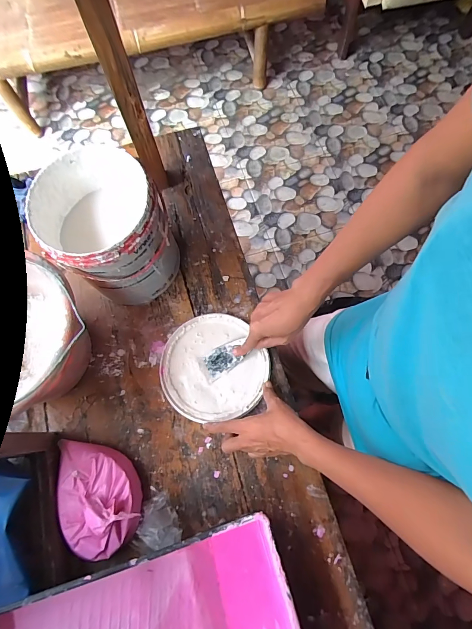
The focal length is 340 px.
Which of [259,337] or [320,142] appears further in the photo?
[320,142]

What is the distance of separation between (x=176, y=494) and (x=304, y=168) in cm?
151.1

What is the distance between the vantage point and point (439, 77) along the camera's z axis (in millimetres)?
1759

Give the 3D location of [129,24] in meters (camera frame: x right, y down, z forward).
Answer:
(-0.476, -1.301, 1.510)

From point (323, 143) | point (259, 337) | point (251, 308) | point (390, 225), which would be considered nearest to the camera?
point (390, 225)

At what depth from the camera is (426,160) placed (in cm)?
32.9

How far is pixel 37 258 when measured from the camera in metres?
0.47

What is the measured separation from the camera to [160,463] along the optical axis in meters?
0.53

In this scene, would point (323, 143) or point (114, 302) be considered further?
point (323, 143)

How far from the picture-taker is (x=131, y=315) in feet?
1.98

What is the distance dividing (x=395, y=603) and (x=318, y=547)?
32.26 inches

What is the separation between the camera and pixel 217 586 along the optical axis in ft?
1.48

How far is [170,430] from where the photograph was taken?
0.54m

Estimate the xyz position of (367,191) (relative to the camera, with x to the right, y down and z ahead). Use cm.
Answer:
(60.4, -56.3, 154.3)

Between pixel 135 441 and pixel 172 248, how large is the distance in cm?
33.7

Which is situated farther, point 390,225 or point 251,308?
point 251,308

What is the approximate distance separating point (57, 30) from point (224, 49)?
2.779ft

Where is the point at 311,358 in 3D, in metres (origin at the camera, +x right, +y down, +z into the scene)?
(0.142, 0.084, 0.637)

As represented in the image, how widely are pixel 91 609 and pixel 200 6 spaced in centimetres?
205.7

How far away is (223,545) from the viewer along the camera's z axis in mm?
469

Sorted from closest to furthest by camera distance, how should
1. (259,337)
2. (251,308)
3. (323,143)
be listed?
(259,337), (251,308), (323,143)

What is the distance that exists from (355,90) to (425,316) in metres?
1.99

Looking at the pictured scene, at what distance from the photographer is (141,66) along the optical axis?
5.951 ft
